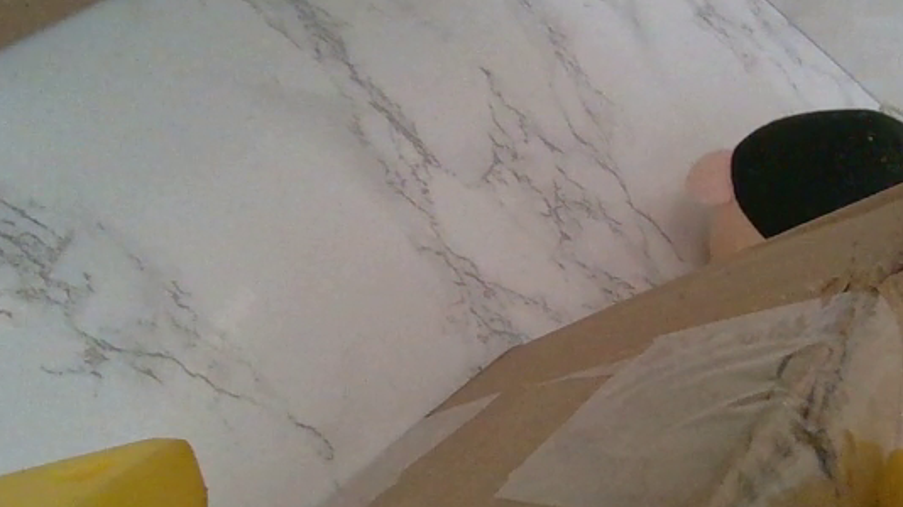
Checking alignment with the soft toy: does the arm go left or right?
right

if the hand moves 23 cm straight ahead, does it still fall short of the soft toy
no

